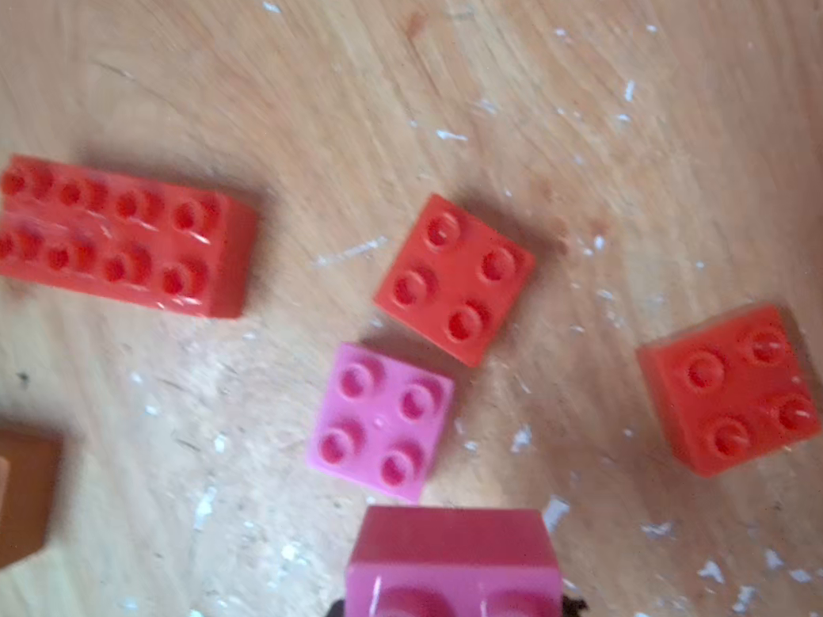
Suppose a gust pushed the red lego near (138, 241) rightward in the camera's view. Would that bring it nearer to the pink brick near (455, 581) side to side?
Yes
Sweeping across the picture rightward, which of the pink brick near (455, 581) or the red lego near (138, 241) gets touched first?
The red lego
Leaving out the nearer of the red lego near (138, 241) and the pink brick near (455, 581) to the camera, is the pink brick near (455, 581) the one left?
No
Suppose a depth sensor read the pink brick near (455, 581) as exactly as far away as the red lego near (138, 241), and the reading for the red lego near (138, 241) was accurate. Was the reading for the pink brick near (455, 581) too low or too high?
Too high
